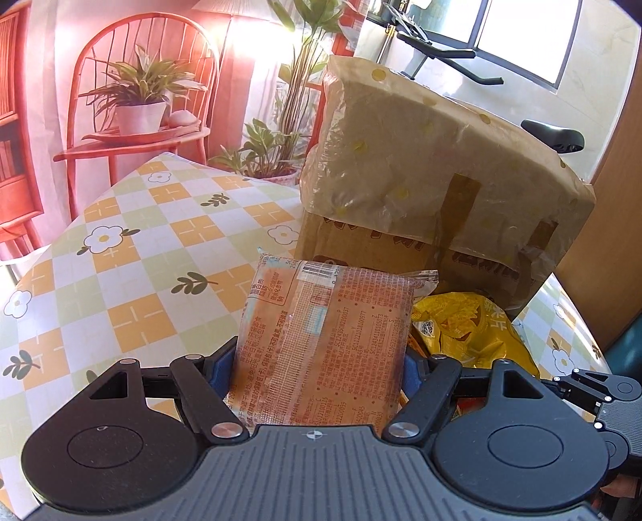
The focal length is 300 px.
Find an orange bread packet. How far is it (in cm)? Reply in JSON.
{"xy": [325, 341], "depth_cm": 12.4}
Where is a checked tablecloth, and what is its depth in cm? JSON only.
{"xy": [140, 261], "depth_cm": 29.4}
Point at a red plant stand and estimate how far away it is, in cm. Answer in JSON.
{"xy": [100, 149], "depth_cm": 58.5}
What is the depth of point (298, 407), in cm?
11.4
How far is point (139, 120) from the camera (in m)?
0.608
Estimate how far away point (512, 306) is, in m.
0.303
